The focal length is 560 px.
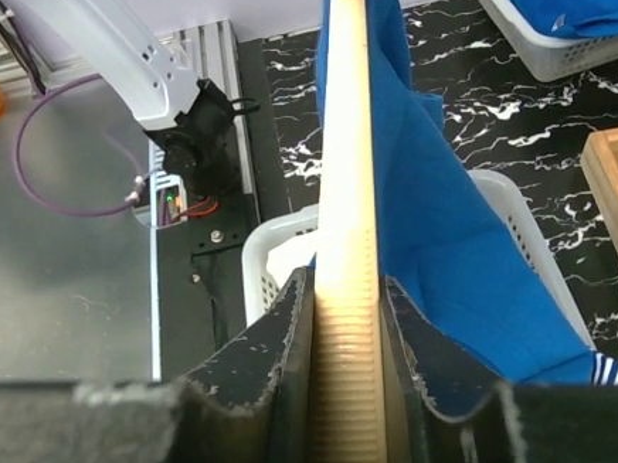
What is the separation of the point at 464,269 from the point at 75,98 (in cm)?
65.8

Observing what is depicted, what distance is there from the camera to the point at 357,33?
6.53 inches

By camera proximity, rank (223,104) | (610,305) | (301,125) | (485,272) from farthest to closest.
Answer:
(301,125) → (223,104) → (610,305) → (485,272)

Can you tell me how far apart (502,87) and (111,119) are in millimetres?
540

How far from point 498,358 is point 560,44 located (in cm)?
38.4

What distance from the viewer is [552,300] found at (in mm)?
405

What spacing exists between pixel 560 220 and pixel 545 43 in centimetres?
19.8

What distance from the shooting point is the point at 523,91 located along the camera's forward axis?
2.260ft

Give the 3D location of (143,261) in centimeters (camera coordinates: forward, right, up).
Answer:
(66.6, -19.1, -3.4)

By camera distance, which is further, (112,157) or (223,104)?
(112,157)

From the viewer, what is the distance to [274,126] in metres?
0.736

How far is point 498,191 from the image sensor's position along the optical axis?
0.508 metres

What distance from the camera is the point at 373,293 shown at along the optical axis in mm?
119

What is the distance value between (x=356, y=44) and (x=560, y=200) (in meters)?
0.515

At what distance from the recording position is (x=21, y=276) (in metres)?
0.686

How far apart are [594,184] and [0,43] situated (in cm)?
82.8

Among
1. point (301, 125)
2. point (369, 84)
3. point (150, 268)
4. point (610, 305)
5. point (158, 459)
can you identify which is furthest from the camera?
point (301, 125)

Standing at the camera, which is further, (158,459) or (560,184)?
(560,184)

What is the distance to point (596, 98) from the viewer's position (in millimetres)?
663

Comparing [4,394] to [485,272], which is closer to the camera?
[4,394]

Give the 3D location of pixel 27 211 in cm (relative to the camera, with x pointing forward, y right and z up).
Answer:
(73.8, -35.8, 2.6)

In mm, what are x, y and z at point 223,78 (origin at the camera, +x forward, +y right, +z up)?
(801, -122, 220)

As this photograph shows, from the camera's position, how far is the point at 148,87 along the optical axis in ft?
1.742
